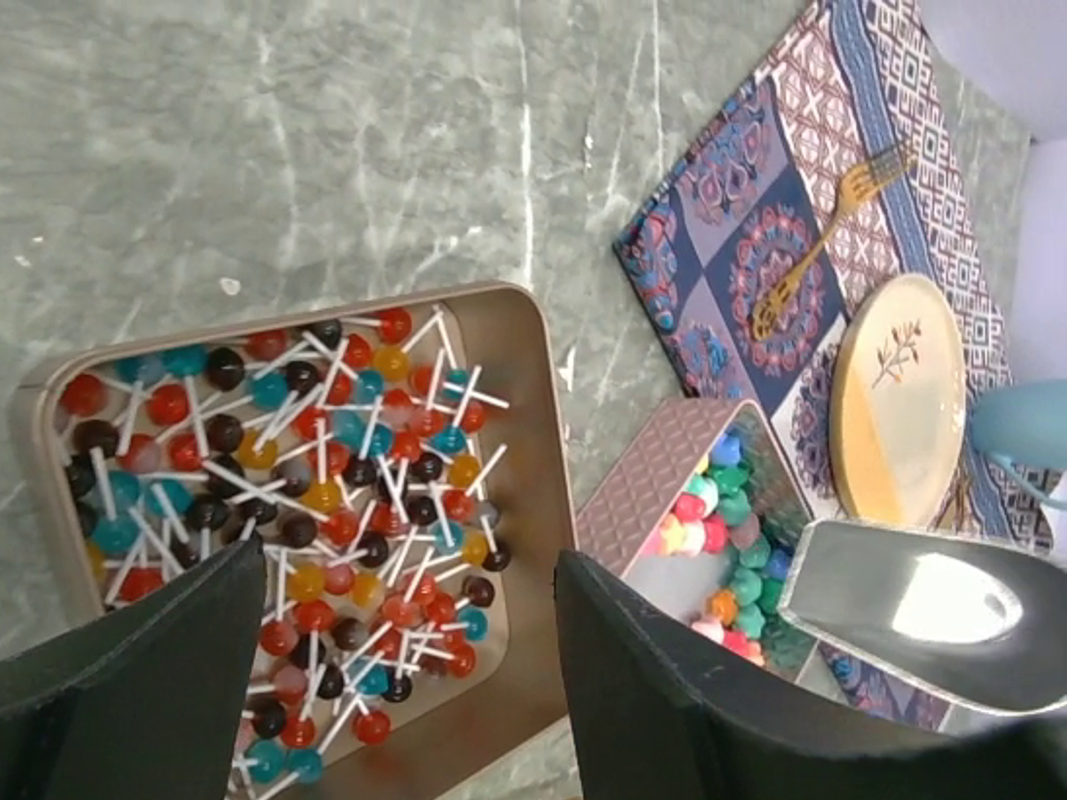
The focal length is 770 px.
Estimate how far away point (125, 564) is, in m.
0.258
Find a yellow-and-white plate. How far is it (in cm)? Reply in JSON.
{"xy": [900, 379], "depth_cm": 58.0}
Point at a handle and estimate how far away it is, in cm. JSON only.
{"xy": [999, 459], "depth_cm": 68.1}
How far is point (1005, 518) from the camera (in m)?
0.750
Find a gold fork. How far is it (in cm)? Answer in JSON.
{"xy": [869, 176], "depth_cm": 53.7}
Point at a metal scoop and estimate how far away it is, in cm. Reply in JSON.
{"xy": [960, 615], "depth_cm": 38.8}
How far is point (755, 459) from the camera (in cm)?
43.7
